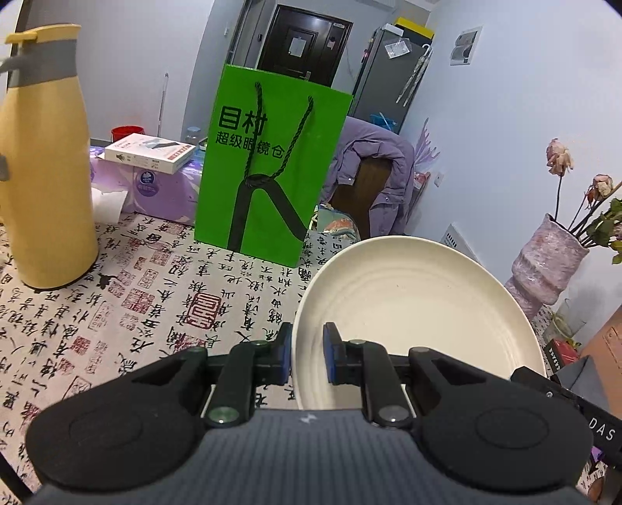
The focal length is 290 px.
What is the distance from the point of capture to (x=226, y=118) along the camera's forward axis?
34.3 cm

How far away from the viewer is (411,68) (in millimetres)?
2299

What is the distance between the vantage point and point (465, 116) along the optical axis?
1.51m

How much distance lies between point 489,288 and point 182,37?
2.79 metres

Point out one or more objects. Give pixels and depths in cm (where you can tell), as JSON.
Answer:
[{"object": "yellow thermos jug", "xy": [43, 163]}, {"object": "large cream plate", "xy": [412, 311], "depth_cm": 20.5}, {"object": "green paper bag", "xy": [268, 171], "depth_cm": 38.2}]

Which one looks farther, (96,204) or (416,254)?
(96,204)

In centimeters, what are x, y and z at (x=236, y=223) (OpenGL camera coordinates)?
(-10.9, 5.2, -42.6)

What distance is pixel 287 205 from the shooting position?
1.341 feet

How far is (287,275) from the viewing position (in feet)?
1.46

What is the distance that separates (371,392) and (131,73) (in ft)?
9.96

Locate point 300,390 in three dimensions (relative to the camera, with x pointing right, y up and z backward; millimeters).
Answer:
(-4, -62, -127)

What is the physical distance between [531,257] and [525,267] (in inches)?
0.98

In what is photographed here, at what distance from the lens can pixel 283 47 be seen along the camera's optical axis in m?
3.64

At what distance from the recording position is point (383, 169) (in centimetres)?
104.0

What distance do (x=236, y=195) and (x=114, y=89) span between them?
9.251 ft

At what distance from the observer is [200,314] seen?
0.33 m

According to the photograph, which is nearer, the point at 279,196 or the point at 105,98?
the point at 279,196
